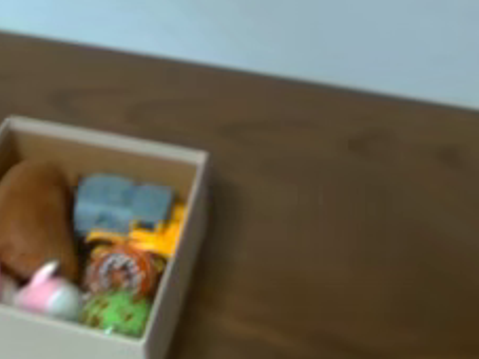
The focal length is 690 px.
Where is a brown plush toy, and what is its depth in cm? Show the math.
Location: (26, 237)
Edges: (26, 278), (36, 162)
Size in the image = √((36 − 26)² + (278 − 162)²) = 116 px
Physical size ≈ 10.0 cm
Distance from the camera = focal length × physical size / size in the image = 690 × 10.0 / 116 = 59.5 cm
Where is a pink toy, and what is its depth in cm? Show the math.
Location: (49, 296)
Edges: (27, 283), (81, 296)
Size in the image = √((81 − 27)² + (296 − 283)²) = 56 px
Physical size ≈ 4.6 cm
Distance from the camera = focal length × physical size / size in the image = 690 × 4.6 / 56 = 56.7 cm
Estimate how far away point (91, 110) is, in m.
0.774
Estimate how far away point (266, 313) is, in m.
0.583
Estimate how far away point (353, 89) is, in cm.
78.0
